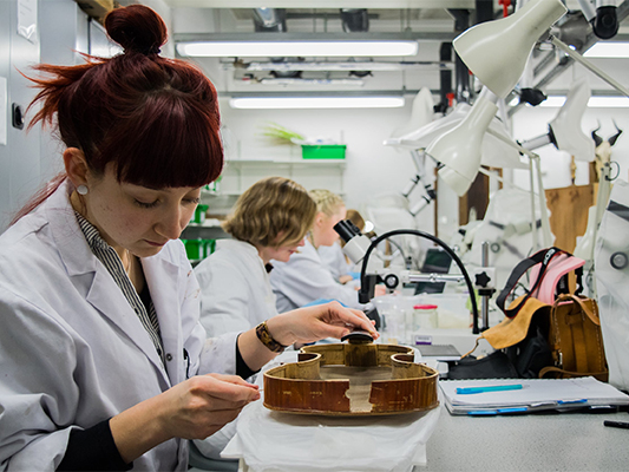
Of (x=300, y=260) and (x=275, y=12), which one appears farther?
(x=275, y=12)

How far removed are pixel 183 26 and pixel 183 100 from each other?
4570 mm

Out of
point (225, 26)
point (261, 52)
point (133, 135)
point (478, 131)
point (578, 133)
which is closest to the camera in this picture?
point (133, 135)

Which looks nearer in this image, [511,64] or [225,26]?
[511,64]

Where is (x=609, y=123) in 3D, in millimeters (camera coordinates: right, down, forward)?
(4077, -1558, 6761)

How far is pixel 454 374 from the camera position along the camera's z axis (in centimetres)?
142

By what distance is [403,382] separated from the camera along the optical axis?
28.1 inches

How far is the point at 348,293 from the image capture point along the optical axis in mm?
3009

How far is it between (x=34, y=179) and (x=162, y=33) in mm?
1220

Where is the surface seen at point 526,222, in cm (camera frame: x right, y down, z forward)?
(117, -7, 268)

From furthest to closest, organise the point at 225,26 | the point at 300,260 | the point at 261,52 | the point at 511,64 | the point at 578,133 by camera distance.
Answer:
1. the point at 225,26
2. the point at 261,52
3. the point at 300,260
4. the point at 578,133
5. the point at 511,64

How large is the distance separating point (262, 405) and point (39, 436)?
0.36 metres

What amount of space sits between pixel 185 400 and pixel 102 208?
0.39m

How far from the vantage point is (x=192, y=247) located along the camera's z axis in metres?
5.59

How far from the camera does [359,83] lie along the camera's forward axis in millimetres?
5252

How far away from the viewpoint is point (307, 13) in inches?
245

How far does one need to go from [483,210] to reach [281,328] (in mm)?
4215

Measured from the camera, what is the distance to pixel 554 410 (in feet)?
3.76

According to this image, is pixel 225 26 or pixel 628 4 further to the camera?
pixel 225 26

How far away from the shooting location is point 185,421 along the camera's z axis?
0.78m

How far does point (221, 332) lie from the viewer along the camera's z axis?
176 cm

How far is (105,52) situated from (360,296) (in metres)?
1.99

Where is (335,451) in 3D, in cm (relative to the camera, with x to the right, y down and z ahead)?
(3, 28, 65)
